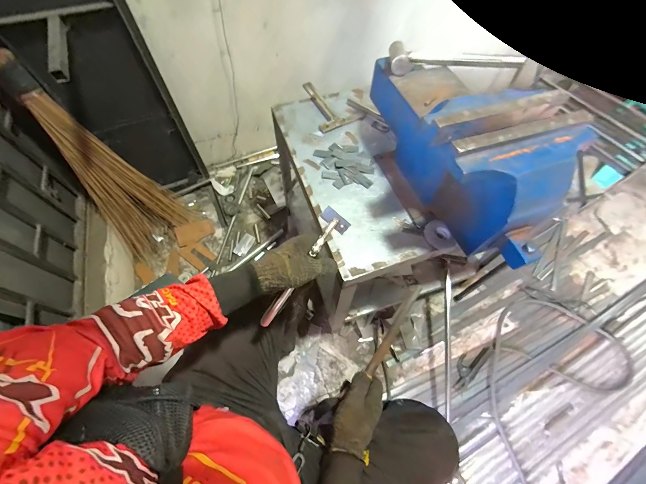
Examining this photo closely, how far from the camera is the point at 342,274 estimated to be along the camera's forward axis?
579 mm

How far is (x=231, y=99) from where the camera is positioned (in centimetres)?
116.8

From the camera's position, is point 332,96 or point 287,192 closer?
point 332,96

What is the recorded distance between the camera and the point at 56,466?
171 millimetres

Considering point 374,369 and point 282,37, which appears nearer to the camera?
point 374,369

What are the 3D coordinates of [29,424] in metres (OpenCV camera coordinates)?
(-0.213, 0.133, 0.201)

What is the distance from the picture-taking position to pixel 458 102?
0.475 metres

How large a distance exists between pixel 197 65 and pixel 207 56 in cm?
5.0

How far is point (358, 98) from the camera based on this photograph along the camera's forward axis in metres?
0.835

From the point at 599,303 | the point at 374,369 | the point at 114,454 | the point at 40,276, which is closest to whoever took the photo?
the point at 114,454

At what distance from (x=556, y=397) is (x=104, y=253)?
160.3cm

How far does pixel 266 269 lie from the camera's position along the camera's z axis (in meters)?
0.396

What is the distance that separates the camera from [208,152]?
1.317 meters

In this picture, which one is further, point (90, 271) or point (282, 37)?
point (282, 37)

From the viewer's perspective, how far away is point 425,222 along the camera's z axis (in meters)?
0.637

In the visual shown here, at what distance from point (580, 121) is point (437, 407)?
2.858 ft

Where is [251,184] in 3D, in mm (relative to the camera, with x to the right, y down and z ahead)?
(-341, -271, 1308)

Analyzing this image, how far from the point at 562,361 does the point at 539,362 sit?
8.5 cm

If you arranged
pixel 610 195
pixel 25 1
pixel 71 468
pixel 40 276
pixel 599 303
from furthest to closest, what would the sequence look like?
pixel 610 195 → pixel 599 303 → pixel 40 276 → pixel 25 1 → pixel 71 468

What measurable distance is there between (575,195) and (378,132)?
3.771ft

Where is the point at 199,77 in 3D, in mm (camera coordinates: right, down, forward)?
(-470, -623, 1047)

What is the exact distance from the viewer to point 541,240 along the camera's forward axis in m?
1.216

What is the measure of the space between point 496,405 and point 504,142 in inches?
34.52
